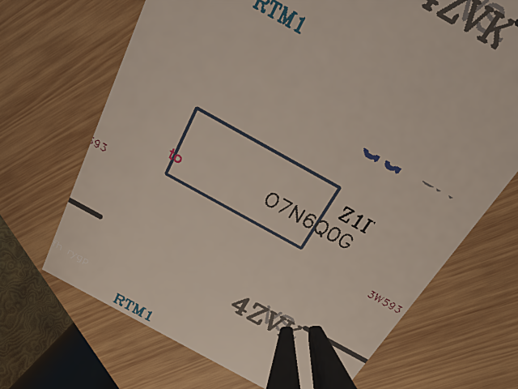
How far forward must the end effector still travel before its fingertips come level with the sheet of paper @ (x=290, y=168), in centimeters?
~11.1 cm

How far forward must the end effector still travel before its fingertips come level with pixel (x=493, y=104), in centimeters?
~10.8 cm

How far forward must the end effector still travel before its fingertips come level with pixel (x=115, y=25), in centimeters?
~14.2 cm

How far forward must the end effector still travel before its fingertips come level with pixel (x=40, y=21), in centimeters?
~14.8 cm

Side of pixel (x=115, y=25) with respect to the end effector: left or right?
Left

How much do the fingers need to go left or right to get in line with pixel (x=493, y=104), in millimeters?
Right: 104 mm

